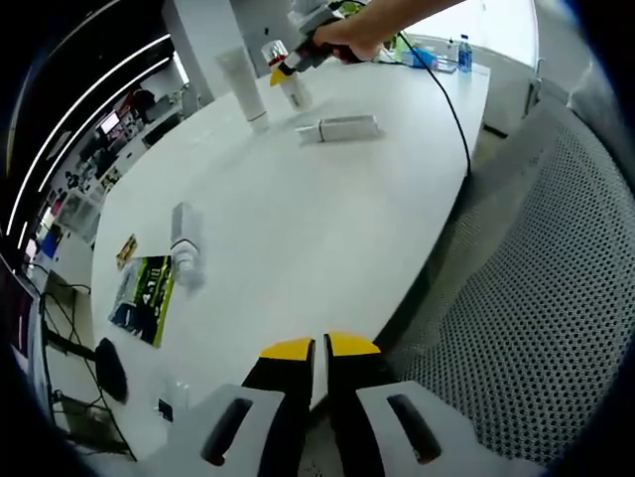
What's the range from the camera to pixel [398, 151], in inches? Roughly 10 in.
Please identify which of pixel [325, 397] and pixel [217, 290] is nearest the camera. The nearer one is pixel [325, 397].
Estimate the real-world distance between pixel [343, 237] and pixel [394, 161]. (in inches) Looks like 5 in.
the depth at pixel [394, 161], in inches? Around 9 in.
